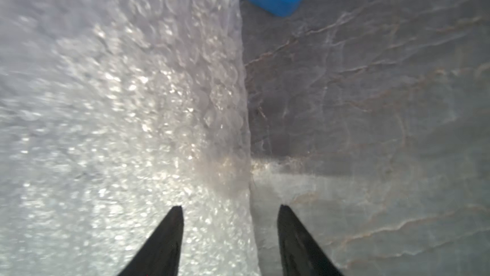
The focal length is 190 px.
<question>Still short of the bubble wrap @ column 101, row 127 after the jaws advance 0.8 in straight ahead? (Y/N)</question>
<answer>Y</answer>
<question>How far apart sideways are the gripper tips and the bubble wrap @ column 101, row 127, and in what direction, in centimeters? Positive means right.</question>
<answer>-8.1</answer>
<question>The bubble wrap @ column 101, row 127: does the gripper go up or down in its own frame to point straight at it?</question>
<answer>up</answer>
